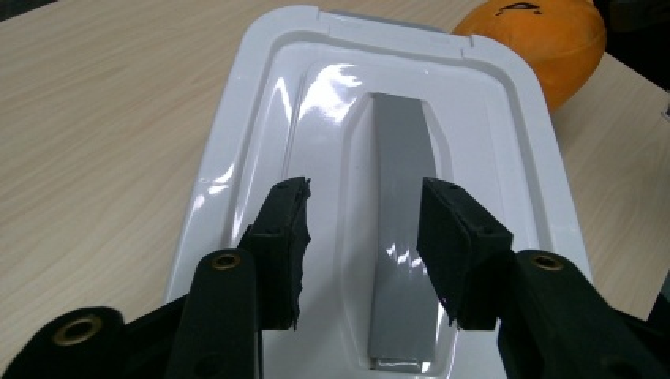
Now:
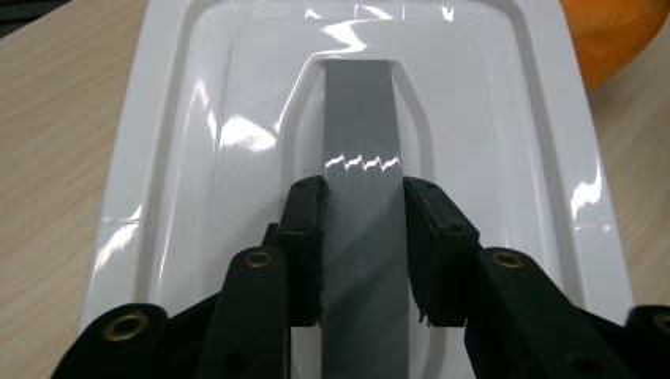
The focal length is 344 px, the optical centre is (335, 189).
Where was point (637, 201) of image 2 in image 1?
[594, 223]
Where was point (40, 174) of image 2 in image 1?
out of view
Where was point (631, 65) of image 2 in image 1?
[576, 99]
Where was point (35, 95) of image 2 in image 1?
out of view
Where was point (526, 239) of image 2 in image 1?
hidden
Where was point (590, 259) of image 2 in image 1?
hidden
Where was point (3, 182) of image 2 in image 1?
out of view
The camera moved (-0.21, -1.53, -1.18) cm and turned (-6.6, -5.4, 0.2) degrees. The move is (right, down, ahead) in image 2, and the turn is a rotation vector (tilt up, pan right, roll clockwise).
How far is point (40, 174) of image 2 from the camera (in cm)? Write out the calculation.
In image 1: out of view, so can't triangulate
Estimated depth ≈ 29.2 cm
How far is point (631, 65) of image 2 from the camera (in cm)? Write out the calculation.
In image 1: (576, 99)
Lens distortion: small
With the camera's turn undone = (576, 99) rotated by (6.6, 5.4, -0.2) degrees = (639, 45)
Parallax in y = 45 − 65 = -20 px
Pixels from centre = 45 − 189 = -144 px
Depth = (focal length × move down − pixels from centre × move ahead) / parallax = (344 × (-1.53) − (-144) × (-1.18)) / (-20) = (-526.32 − 169.92) / (-20) = -696.24 / (-20) = 34.8 cm
